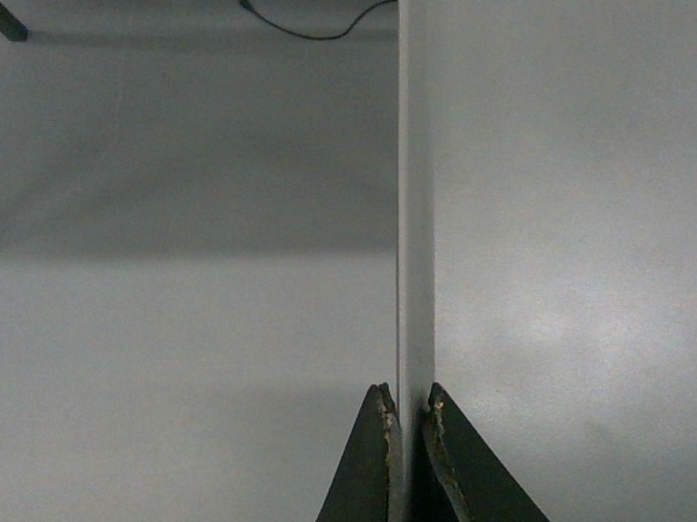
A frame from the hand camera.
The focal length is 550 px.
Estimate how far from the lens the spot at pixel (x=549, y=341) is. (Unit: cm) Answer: 10.5 cm
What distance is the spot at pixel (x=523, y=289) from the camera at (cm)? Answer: 11.1 cm
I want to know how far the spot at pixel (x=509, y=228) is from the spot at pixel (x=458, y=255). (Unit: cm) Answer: 1.2 cm
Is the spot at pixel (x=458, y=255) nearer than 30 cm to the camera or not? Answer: Yes
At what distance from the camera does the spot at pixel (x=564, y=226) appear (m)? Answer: 0.117 m
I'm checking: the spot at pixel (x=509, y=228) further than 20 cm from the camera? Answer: No
